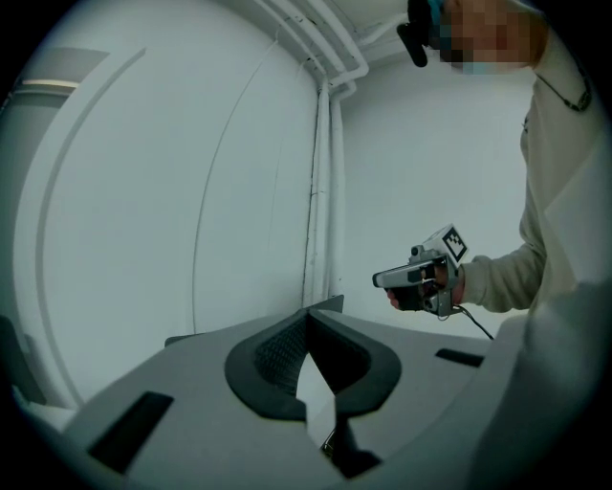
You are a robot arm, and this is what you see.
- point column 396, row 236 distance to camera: 86.7 cm.
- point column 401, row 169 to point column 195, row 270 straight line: 130.2 cm.
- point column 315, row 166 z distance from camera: 79.3 cm.
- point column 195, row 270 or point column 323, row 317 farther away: Point column 195, row 270.
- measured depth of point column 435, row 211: 74.4 cm.
